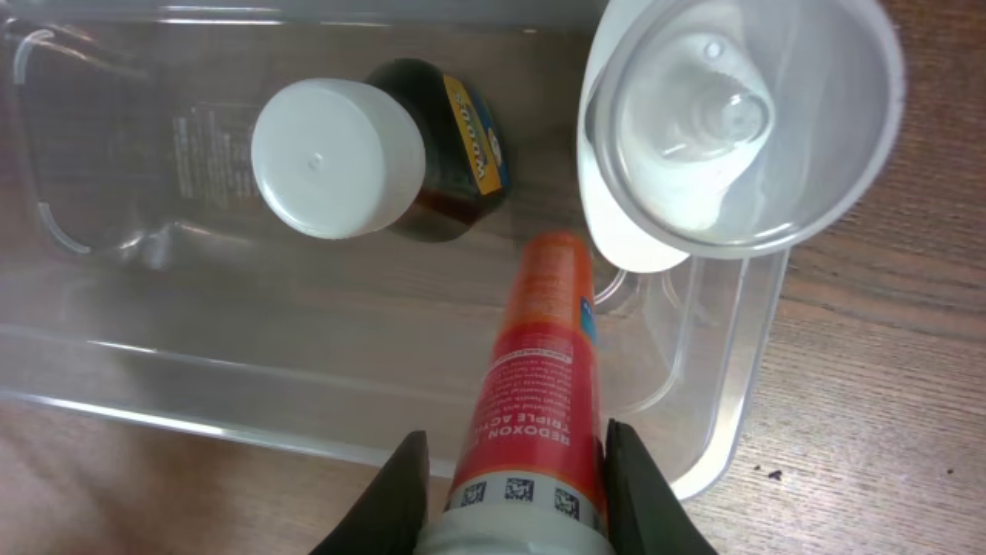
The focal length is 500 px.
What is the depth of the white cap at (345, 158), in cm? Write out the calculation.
Physical size ≈ 3.3 cm
Opposite edges: (251, 158), (424, 158)
Apparent size = 424 - 251 = 173 px
Distance from the camera = focal length · physical size / apparent size = 500 · 3.3 / 173 = 9.5 cm
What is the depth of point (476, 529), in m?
0.069
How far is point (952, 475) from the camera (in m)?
0.204
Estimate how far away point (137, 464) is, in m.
0.285
